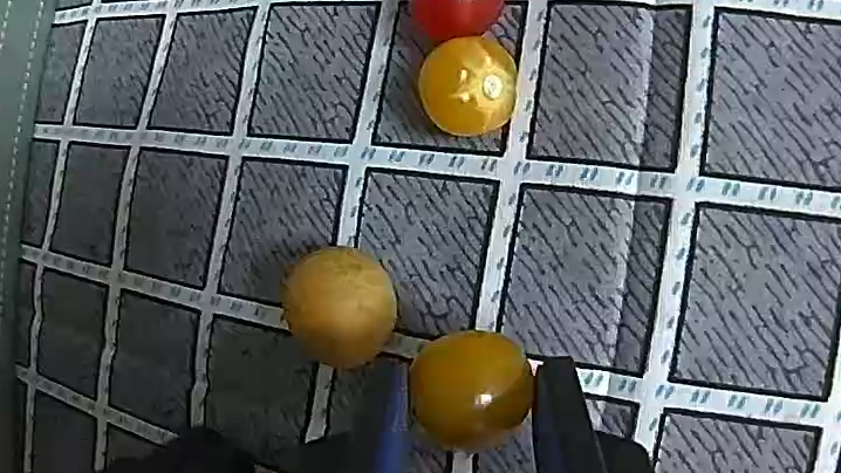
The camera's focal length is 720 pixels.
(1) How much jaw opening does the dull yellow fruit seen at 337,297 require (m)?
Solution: 0.026
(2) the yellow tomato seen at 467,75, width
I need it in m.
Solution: 0.021
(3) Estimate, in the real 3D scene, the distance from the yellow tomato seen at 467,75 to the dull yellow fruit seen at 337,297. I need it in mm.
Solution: 55
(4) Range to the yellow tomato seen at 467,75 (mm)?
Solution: 149
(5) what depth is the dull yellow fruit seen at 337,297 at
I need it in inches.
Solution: 6.0
